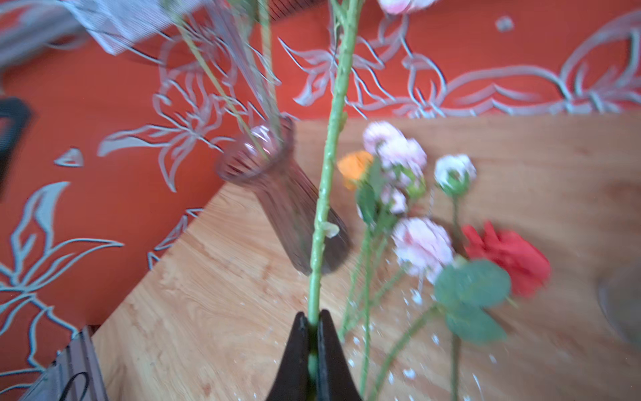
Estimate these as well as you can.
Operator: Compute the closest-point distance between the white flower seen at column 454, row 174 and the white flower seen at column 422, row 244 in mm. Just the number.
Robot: 74
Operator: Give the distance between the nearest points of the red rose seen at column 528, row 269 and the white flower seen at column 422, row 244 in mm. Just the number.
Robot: 15
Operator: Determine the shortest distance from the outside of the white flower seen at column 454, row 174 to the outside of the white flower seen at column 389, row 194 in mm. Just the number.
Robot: 54
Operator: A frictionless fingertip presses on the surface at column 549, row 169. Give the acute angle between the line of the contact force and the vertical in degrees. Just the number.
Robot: 0
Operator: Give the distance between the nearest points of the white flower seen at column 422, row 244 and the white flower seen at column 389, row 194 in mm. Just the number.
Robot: 33
